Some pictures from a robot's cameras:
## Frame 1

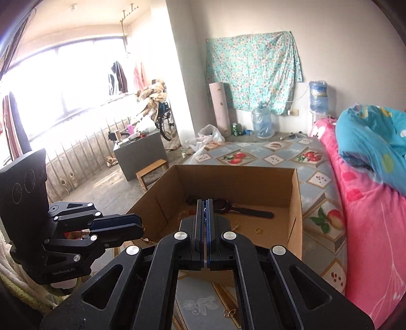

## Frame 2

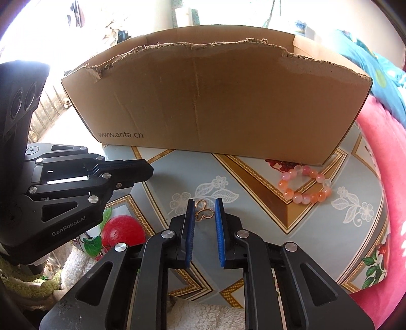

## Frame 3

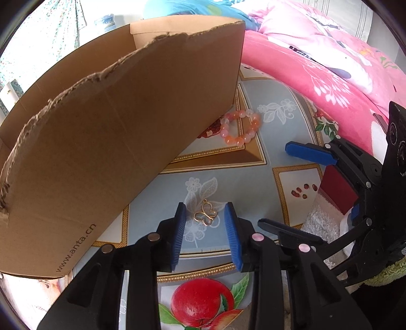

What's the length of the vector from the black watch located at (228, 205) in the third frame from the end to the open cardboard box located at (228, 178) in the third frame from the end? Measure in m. 0.07 m
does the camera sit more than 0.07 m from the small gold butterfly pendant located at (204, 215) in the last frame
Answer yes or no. Yes
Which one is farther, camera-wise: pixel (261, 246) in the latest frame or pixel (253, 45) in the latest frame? Pixel (253, 45) in the latest frame
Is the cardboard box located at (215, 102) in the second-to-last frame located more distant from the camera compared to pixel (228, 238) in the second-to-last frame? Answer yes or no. Yes
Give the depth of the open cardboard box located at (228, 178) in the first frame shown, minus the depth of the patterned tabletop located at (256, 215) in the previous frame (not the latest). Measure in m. 0.24 m
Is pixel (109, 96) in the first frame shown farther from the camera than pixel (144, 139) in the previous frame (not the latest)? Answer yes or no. Yes
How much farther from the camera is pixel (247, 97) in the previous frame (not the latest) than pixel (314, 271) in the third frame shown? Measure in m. 0.05 m
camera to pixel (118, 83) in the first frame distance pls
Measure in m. 1.75 m
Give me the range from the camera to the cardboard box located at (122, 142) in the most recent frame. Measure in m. 0.08 m
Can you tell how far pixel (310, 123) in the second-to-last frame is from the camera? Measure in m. 0.11 m
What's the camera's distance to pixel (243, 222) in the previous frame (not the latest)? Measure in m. 0.12 m
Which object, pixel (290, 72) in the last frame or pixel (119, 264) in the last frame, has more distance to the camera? Pixel (290, 72) in the last frame
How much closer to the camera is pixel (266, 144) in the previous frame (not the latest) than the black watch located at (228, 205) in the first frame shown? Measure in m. 0.23 m
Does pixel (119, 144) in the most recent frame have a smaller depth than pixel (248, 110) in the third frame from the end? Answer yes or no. Yes
